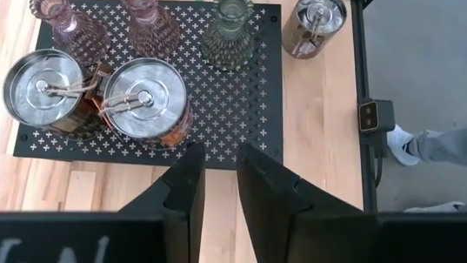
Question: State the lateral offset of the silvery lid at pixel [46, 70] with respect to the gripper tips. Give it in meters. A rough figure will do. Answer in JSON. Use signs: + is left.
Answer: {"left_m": 0.16}

